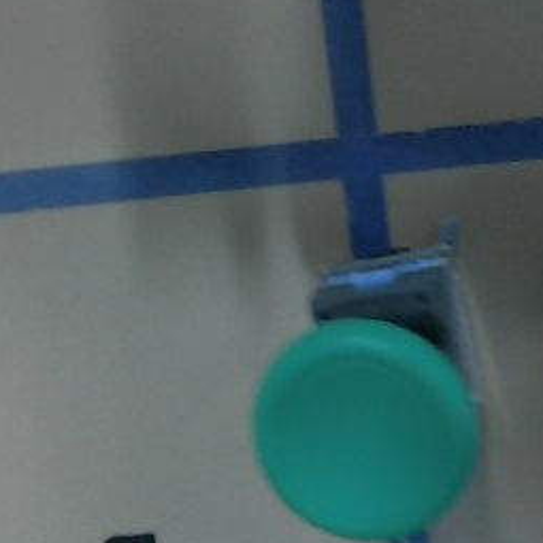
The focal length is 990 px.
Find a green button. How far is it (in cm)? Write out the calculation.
Location: (367, 426)
Endpoints: (256, 429), (478, 429)
Size in the image = 478 - 256 = 222 px
Actual size ≈ 3.7 cm
Distance = focal length * actual size / size in the image = 990 * 3.7 / 222 = 16.5 cm
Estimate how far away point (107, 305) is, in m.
0.25
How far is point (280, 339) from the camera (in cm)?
24.7
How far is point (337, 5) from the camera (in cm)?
23.6
